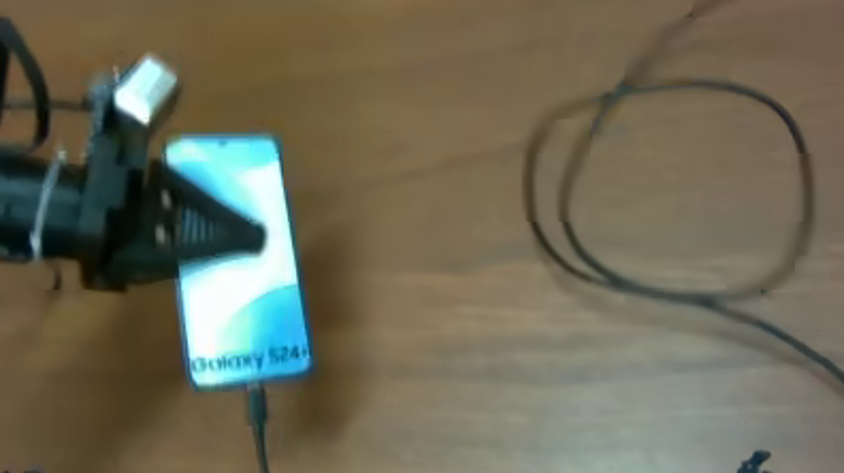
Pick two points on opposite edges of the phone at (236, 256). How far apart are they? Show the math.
Physical size: about 15.4 cm
Opposite edges: (223, 134), (251, 384)
Apparent size = sqrt((251 - 223)^2 + (384 - 134)^2) = 252 px
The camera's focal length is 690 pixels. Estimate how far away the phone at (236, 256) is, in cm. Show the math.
Depth = focal length * physical size / apparent size = 690 * 15.4 / 252 = 42.2 cm
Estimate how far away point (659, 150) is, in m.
0.511
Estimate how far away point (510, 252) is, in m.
0.513
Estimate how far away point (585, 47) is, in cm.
57.4
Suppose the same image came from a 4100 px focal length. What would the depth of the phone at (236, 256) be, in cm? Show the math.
Depth = focal length * physical size / apparent size = 4100 * 15.4 / 252 = 250.6 cm
